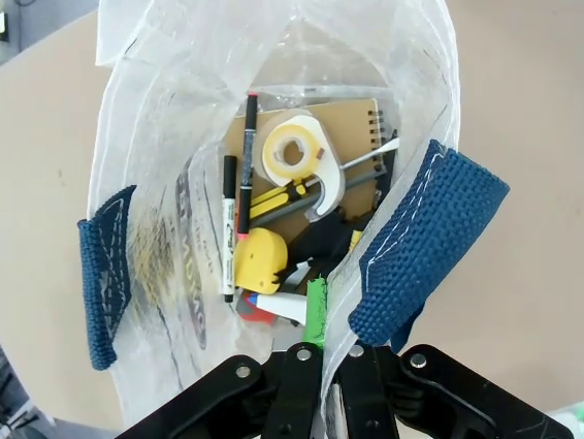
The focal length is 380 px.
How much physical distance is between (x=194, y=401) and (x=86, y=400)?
22.40 inches

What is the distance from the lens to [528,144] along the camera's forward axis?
0.306 metres

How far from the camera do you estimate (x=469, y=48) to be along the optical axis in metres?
0.301

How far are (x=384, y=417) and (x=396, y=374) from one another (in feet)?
0.072

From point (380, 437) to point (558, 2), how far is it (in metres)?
0.417

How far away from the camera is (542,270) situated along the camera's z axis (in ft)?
1.067

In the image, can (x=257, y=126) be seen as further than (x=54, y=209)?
No

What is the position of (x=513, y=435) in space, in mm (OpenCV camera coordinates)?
(51, 49, 65)

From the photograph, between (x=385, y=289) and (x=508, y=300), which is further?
(x=508, y=300)

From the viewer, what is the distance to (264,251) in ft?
0.954

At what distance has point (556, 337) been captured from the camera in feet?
1.091

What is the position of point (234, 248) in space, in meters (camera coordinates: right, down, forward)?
(-0.046, 0.023, 0.297)

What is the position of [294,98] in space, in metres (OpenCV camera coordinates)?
(0.002, -0.104, 0.313)

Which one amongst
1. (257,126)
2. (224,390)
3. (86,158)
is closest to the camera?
(224,390)

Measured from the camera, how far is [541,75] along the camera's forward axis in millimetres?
289

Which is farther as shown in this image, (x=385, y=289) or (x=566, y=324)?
(x=566, y=324)

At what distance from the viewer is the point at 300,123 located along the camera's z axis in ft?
0.927

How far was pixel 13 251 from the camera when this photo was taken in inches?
18.35

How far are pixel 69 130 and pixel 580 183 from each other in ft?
1.908

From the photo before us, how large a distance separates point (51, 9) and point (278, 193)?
1830 mm

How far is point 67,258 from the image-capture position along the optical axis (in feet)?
1.445

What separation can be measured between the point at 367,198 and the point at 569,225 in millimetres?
222

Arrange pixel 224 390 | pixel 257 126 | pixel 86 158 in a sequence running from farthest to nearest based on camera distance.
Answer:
pixel 86 158 > pixel 257 126 > pixel 224 390
